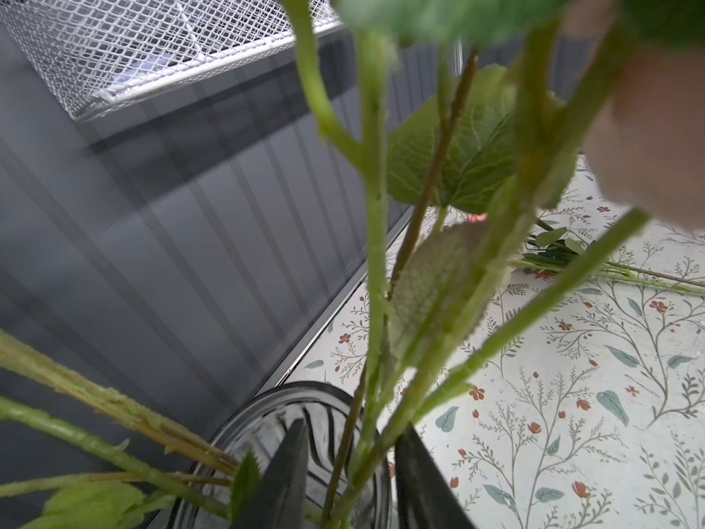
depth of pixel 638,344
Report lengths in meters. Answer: Around 0.336 m
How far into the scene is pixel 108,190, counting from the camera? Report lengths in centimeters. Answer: Around 26.9 cm
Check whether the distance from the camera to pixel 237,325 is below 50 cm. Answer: Yes
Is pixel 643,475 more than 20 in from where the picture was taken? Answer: No
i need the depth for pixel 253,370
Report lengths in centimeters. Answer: Around 43.6 cm
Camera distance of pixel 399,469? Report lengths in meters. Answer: Around 0.083 m
